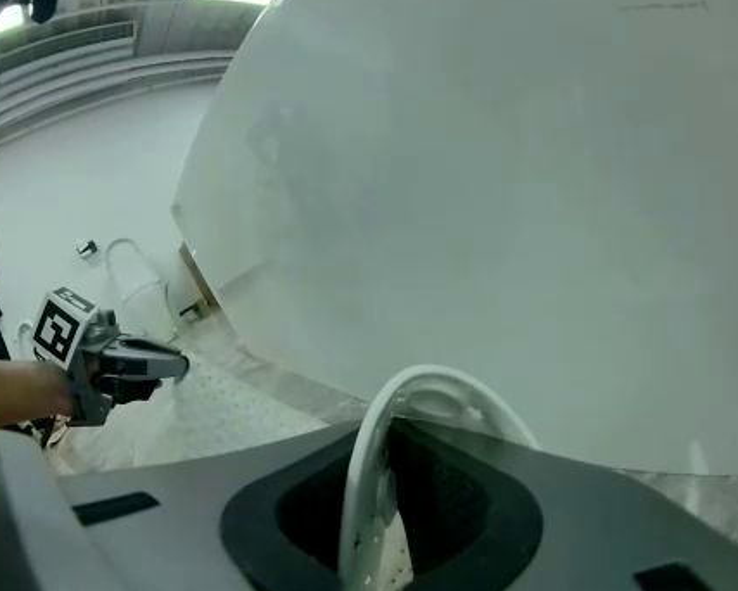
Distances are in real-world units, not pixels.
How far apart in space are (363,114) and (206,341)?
150.0 centimetres

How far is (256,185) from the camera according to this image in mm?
352

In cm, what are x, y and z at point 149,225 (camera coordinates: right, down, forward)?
(-227.9, -70.8, 223.1)

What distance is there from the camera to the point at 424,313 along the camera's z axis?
282 millimetres

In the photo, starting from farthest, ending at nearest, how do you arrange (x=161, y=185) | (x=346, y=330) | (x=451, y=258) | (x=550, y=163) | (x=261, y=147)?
1. (x=161, y=185)
2. (x=346, y=330)
3. (x=261, y=147)
4. (x=451, y=258)
5. (x=550, y=163)

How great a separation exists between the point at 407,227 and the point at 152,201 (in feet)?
10.51

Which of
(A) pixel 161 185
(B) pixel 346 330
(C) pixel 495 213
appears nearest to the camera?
(C) pixel 495 213

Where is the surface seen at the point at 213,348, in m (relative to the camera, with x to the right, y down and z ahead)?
(-0.753, 0.255, 1.163)

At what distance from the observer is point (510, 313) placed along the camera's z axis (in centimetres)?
21.3

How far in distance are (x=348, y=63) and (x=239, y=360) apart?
95.9 centimetres

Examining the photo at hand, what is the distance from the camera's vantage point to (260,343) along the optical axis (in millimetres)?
753

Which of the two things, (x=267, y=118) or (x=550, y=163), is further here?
(x=267, y=118)

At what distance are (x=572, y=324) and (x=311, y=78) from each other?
32.0cm

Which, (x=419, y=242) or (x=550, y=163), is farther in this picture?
(x=419, y=242)

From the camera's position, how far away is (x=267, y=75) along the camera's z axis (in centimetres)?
22.6

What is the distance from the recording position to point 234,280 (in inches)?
24.30

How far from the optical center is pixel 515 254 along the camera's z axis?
0.601 ft

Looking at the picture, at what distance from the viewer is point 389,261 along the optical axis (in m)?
0.28

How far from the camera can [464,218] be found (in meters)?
0.20

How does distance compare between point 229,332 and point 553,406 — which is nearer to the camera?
point 553,406

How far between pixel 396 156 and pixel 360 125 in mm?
45

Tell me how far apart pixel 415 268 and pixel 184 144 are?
11.531ft

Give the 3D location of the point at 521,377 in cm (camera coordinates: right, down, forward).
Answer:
(15.6, 8.6, 23.8)
